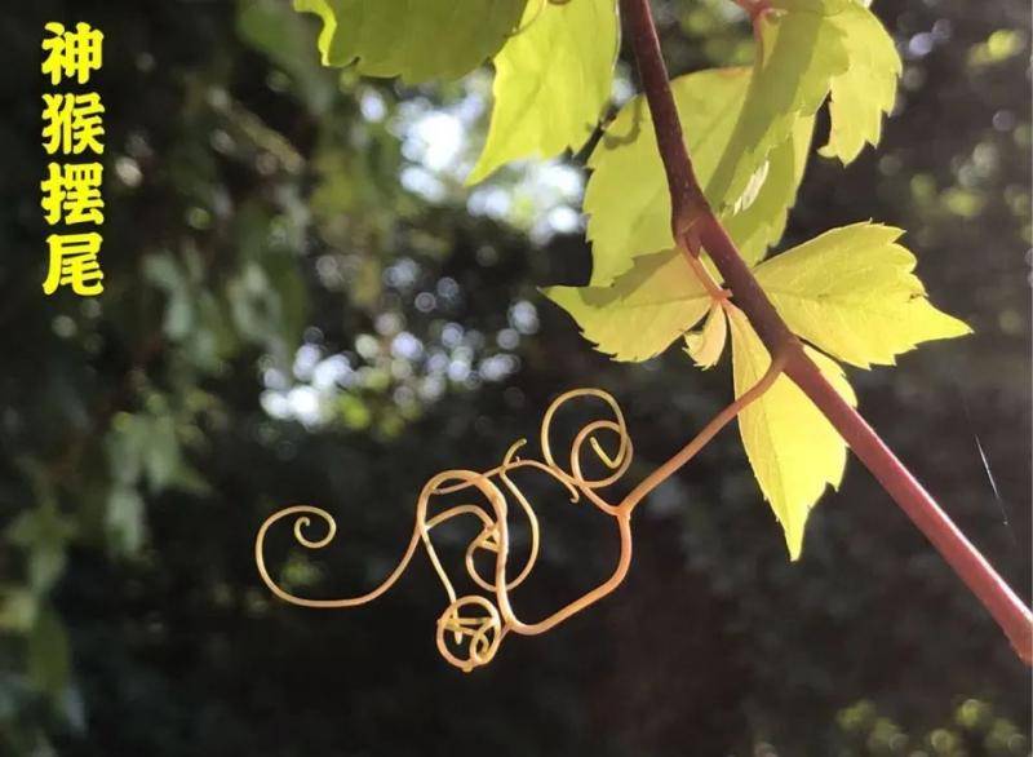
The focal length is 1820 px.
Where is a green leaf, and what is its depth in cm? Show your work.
Position in the image: (788, 434)
Edges: (736, 308), (798, 556)
Apparent size = sqrt((798 - 736)^2 + (556 - 308)^2) = 256 px
Physical size: about 3.8 cm
Distance = focal length * physical size / apparent size = 1820 * 3.8 / 256 = 27.0 cm
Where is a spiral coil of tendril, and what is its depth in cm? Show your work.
Position in the image: (495, 492)
Edges: (286, 601), (629, 464)
Apparent size = sqrt((629 - 286)^2 + (601 - 464)^2) = 369 px
Physical size: about 5.5 cm
Distance = focal length * physical size / apparent size = 1820 * 5.5 / 369 = 27.1 cm
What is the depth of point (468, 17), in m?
0.279
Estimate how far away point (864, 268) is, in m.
0.264
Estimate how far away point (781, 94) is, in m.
0.267
